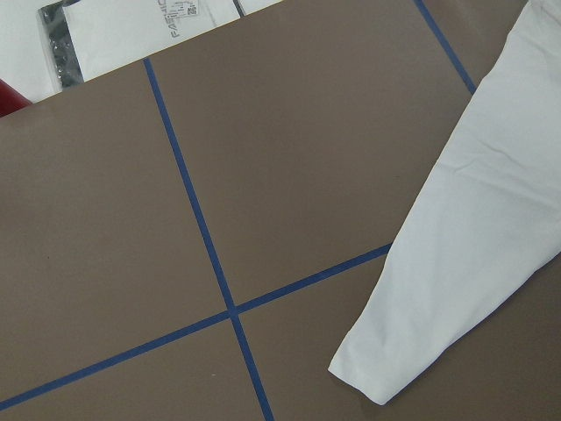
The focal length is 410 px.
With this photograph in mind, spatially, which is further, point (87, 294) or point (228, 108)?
point (228, 108)

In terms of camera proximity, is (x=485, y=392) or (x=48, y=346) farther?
(x=48, y=346)

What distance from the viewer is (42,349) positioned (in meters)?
0.517

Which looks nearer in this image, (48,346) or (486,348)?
(486,348)

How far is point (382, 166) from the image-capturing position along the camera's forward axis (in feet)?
1.743

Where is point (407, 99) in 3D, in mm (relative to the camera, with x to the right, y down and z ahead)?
(171, -153, 551)

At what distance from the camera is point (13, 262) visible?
55.2 centimetres

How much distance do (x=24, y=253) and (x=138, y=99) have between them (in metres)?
0.266

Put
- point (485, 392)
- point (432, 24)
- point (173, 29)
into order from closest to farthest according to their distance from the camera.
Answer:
point (485, 392) < point (432, 24) < point (173, 29)

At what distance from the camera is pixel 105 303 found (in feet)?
1.718

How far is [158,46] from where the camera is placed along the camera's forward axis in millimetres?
734

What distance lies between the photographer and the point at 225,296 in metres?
0.510

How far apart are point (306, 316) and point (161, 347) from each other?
182mm

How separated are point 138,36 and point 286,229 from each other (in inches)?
19.18

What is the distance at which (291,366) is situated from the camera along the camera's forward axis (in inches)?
18.92

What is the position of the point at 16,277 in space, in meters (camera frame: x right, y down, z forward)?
(-0.356, 0.087, 0.546)

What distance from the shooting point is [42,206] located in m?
0.569

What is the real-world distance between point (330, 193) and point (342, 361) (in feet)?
0.676

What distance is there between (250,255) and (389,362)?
0.681 feet

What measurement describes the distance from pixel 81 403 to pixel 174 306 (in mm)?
160

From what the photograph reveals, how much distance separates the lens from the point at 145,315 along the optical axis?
514 millimetres

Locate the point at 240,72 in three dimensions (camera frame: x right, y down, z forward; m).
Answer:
(-0.058, -0.203, 0.590)

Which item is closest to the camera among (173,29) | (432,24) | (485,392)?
(485,392)
